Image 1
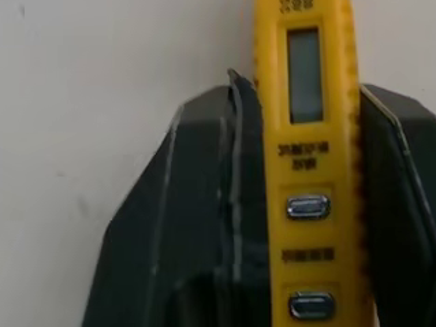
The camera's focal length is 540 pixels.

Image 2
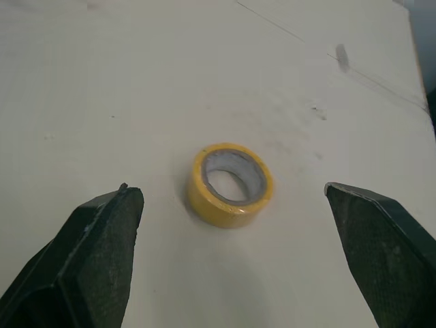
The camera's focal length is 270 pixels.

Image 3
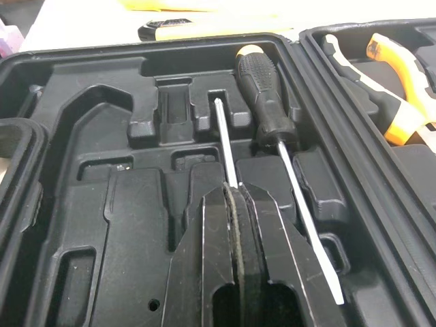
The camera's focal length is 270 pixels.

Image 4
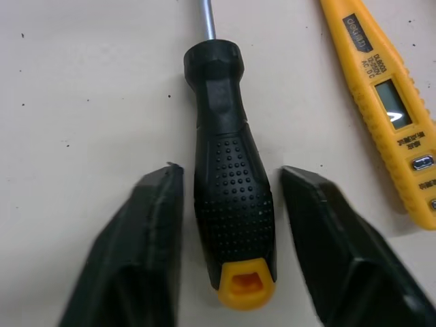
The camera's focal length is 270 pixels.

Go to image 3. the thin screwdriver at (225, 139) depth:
138 millimeters
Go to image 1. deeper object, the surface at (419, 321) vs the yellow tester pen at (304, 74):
The yellow tester pen at (304, 74)
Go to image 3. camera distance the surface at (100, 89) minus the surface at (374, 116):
29 millimeters
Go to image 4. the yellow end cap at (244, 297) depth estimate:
83 millimeters
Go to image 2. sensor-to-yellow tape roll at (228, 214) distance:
129 millimeters
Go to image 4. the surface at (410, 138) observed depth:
94 millimeters
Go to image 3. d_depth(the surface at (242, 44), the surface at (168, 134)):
36 millimeters
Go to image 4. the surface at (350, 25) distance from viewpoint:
103 millimeters
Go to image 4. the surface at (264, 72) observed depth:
110 millimeters
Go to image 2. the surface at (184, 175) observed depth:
141 millimeters
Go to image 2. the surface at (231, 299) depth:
114 millimeters
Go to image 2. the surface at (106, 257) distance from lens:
67 millimeters
